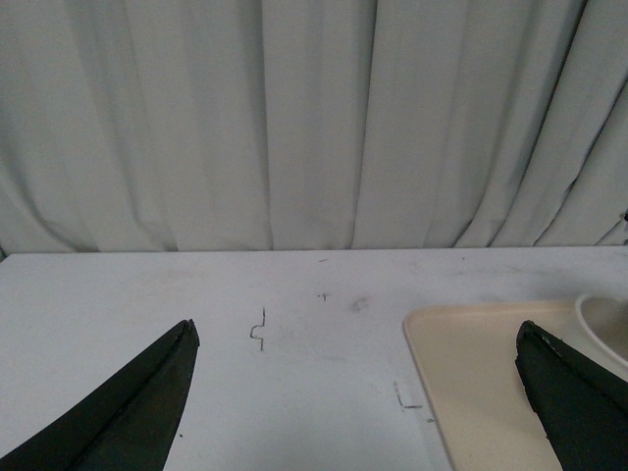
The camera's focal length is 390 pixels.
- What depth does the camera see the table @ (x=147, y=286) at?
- Approximately 52.0 centimeters.
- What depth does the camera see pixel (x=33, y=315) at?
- Approximately 46.8 centimeters.
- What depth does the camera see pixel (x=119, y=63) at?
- Approximately 42.1 centimeters.
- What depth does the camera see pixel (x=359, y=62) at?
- Approximately 42.5 centimeters.
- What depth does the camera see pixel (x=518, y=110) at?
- Approximately 46.2 centimeters.
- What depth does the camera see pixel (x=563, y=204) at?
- Approximately 55.8 centimeters.
